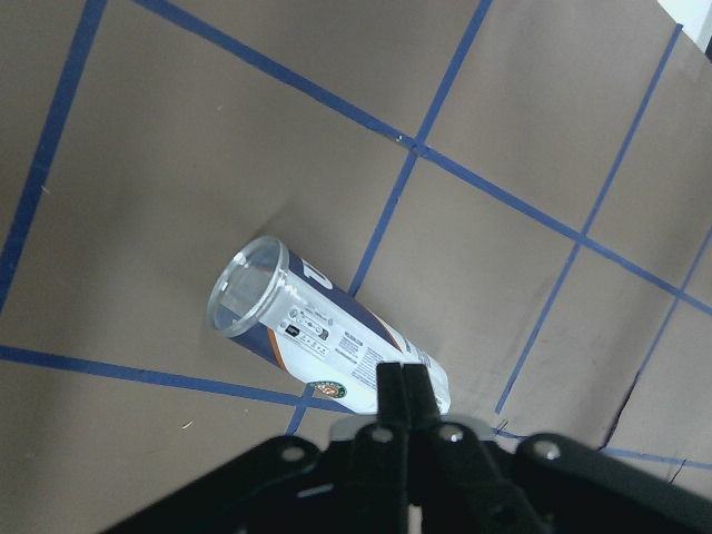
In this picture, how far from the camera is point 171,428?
~402 millimetres

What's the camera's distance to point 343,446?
~112 millimetres

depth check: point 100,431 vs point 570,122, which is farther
point 570,122

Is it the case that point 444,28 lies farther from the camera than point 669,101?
no

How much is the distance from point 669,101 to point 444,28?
~305 millimetres

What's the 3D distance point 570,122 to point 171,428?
~444 millimetres

